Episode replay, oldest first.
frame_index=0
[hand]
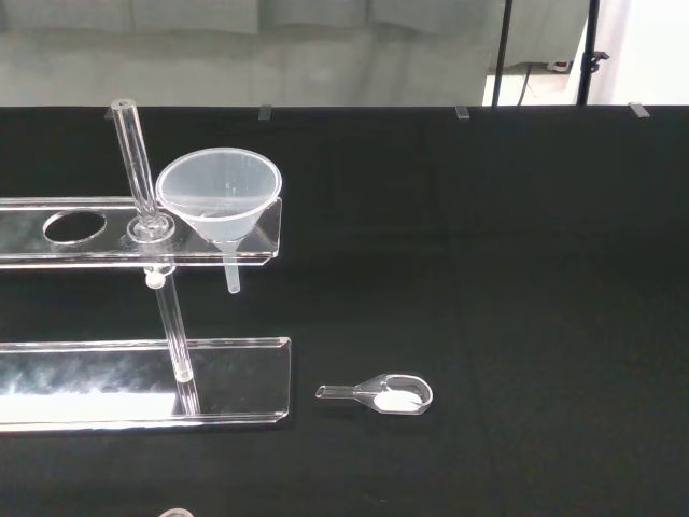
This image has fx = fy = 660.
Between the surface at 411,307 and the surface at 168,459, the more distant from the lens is the surface at 411,307.
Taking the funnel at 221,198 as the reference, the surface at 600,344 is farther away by one hundred fifty-five millimetres.
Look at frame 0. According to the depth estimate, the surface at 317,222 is eight hundred twenty-one millimetres from the camera.
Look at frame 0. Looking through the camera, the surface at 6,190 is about eight hundred sixty-three millimetres away.
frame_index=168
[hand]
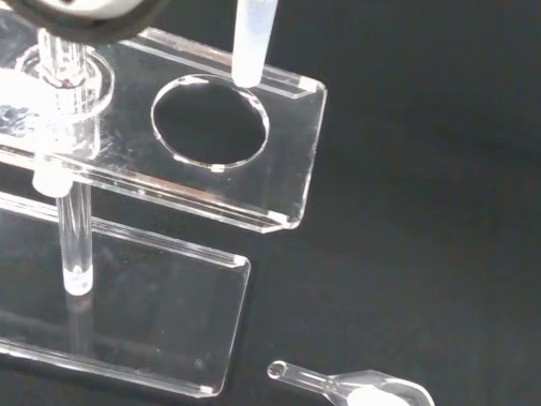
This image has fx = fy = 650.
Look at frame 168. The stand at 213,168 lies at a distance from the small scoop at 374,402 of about two hundred twenty-three millimetres.
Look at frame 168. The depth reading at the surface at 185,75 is two hundred sixty-seven millimetres.
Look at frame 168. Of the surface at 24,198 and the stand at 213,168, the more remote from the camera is the surface at 24,198.
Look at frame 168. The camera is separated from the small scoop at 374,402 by four hundred one millimetres.
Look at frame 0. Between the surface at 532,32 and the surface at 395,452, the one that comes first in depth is the surface at 395,452.
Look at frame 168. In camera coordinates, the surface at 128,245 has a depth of four hundred twenty-eight millimetres.
